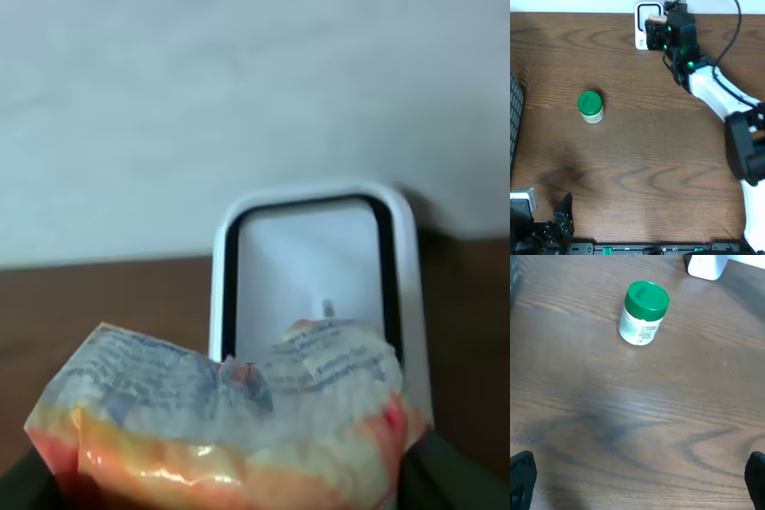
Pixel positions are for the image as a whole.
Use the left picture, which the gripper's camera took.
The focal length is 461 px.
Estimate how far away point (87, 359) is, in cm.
7.6
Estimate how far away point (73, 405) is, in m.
0.067
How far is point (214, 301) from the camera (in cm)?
20.1
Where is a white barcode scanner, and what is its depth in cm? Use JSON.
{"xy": [312, 262], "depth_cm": 18.6}
